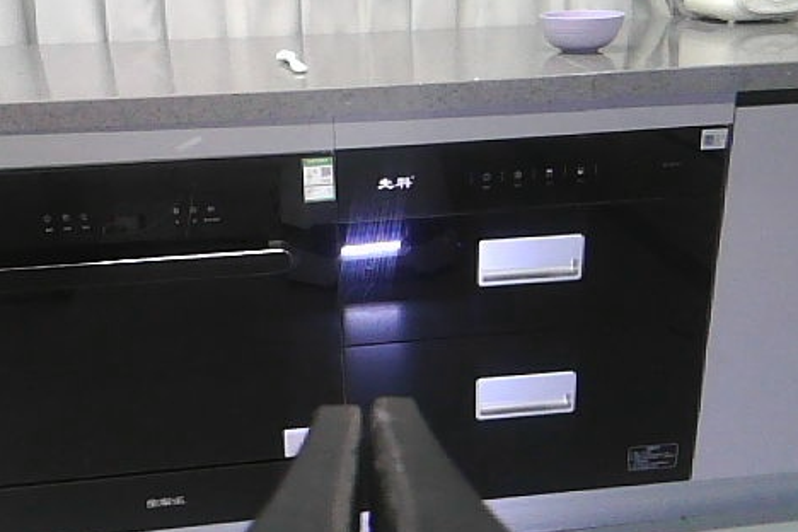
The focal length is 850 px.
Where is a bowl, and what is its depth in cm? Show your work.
Location: (580, 29)
Edge pixels: (543, 31), (618, 31)
Size in pixels = 618 − 543 = 75 px
True size ≈ 11.4 cm
Distance = focal length × true size ÷ size in pixels = 850 × 11.4 ÷ 75 = 129.2 cm
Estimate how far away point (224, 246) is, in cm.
123.3
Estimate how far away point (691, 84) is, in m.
1.206
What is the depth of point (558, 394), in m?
1.389
